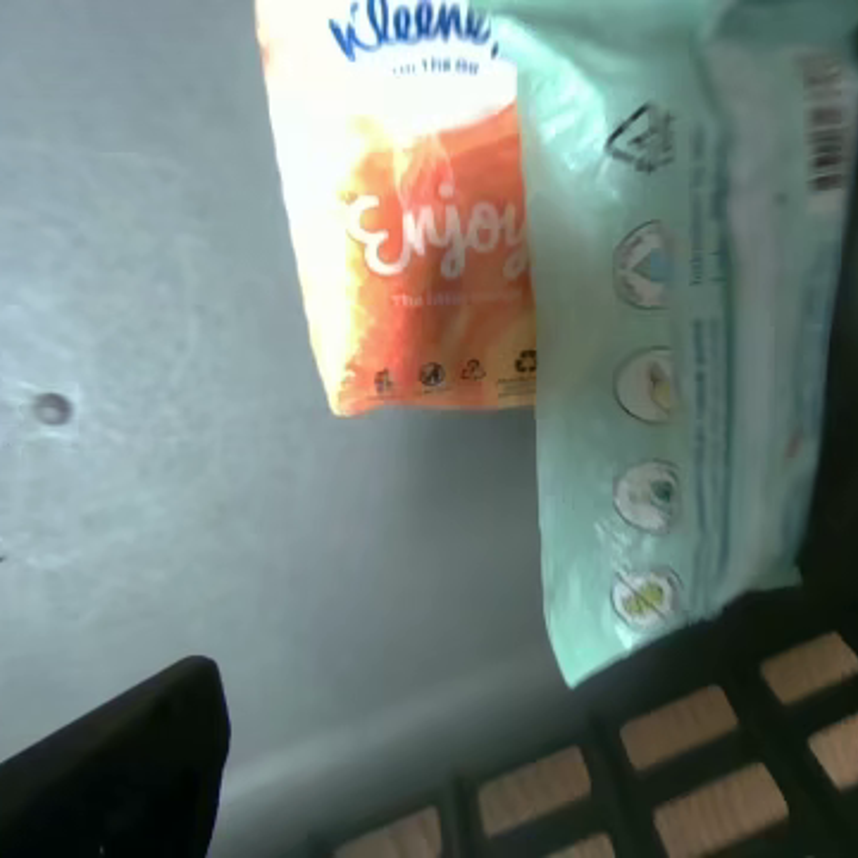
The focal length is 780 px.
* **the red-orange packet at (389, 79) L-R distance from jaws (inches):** 0.9 to the left
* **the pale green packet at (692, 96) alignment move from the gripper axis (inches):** 0.9 to the right, 2.6 up
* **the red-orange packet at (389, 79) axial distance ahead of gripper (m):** 0.059
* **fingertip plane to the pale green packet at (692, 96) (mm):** 56
